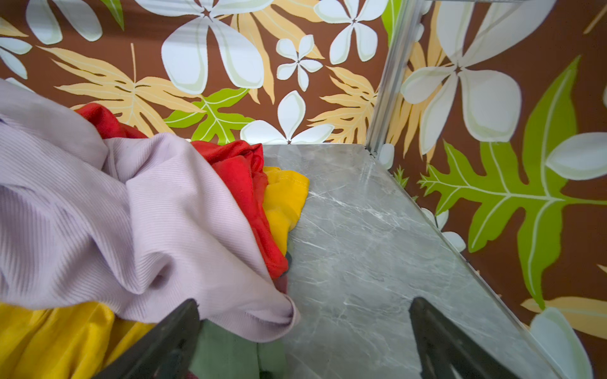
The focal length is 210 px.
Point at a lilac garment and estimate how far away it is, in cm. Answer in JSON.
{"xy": [125, 229], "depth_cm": 13.5}
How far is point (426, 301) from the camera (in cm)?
8.6
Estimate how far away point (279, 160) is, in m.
0.438
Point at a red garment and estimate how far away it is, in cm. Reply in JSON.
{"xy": [235, 159], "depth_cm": 24.5}
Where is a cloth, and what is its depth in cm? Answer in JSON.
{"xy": [226, 357], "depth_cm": 15.6}
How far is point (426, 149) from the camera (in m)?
0.413
